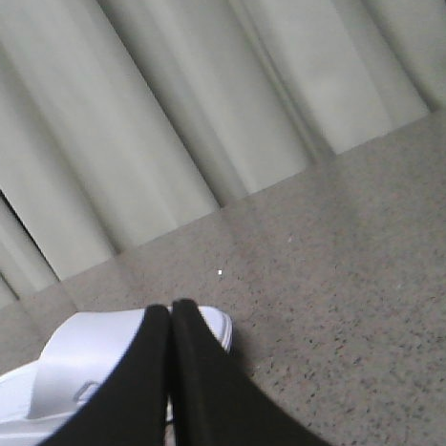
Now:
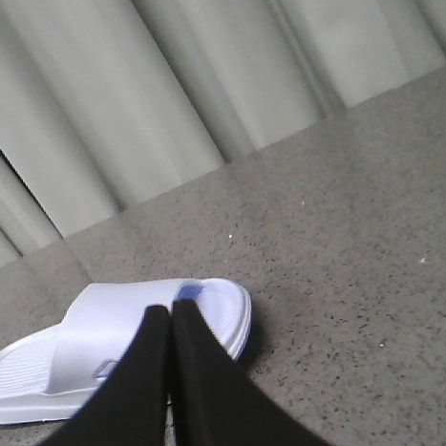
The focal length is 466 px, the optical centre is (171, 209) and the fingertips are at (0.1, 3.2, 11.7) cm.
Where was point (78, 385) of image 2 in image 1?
[60, 409]
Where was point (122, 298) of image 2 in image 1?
[107, 324]
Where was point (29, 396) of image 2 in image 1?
[12, 423]
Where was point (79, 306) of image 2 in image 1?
[64, 332]
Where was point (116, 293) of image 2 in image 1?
[102, 320]
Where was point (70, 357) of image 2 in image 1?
[51, 381]
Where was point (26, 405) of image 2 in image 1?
[9, 433]
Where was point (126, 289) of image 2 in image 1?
[111, 317]
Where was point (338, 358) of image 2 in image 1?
[314, 378]
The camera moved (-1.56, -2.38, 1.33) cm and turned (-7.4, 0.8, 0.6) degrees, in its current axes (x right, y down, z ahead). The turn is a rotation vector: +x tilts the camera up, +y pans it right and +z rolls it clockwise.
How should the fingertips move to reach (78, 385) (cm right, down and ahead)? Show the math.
Match in image 1: (60, 409)
Lens distortion: small
With the camera's turn undone = (60, 409) rotated by (7.4, -0.8, -0.6) degrees = (60, 343)
Parallax in y = 343 - 385 = -42 px
Pixels from centre = 343 - 209 = 134 px
Depth = (focal length * move down - pixels from centre * move ahead) / parallax = (466 * (-2.38) - 134 * 1.33) / (-42) = (-1109.08 - 178.22) / (-42) = -1287.3 / (-42) = 30.6 cm
Right of the camera = (x - centre x) * depth / focal length = (78 - 171) * 30.6 / 466 = -6.1 cm
Down from the camera = (y - centre y) * depth / focal length = (385 - 209) * 30.6 / 466 = 11.6 cm
From the fingertips = (right, down, depth) - fingertips = (-6.1, 11.6, 30.6) - (0.1, 3.2, 11.7) = (-6.2, 8.4, 18.9) cm
Would closing now pinch that exact spot? no
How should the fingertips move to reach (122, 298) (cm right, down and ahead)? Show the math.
Match in image 1: (107, 324)
Lens distortion: small
With the camera's turn undone = (107, 324) rotated by (7.4, -0.8, -0.6) degrees = (103, 263)
Parallax in y = 263 - 298 = -35 px
Pixels from centre = 263 - 209 = 54 px
Depth = (focal length * move down - pixels from centre * move ahead) / parallax = (466 * (-2.38) - 54 * 1.33) / (-35) = (-1109.08 - 71.82) / (-35) = -1180.9 / (-35) = 33.7 cm
Right of the camera = (x - centre x) * depth / focal length = (122 - 171) * 33.7 / 466 = -3.5 cm
Down from the camera = (y - centre y) * depth / focal length = (298 - 209) * 33.7 / 466 = 6.4 cm
From the fingertips = (right, down, depth) - fingertips = (-3.5, 6.4, 33.7) - (0.1, 3.2, 11.7) = (-3.6, 3.2, 22.0) cm
Would closing now pinch that exact spot? no
